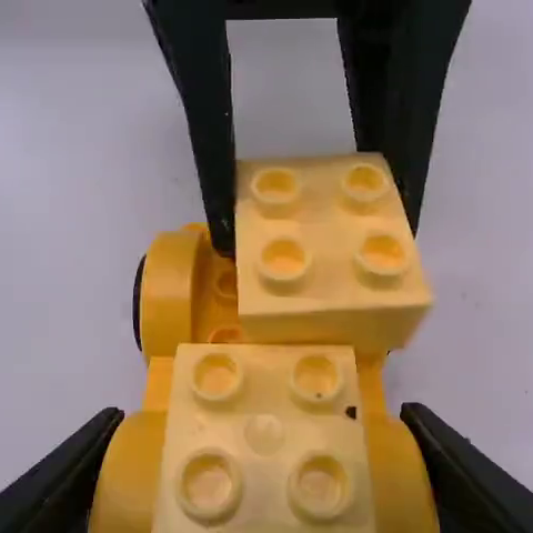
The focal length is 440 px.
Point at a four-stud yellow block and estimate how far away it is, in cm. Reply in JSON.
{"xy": [327, 239], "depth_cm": 8.2}
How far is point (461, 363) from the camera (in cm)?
12.0
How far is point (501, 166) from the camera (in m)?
0.169
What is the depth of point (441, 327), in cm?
12.6
